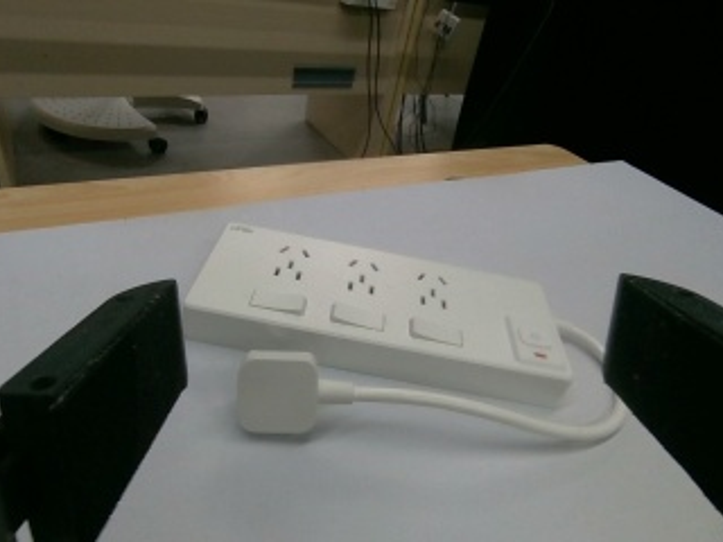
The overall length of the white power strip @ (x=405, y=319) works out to 209 mm.
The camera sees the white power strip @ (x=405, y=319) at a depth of 276 mm.
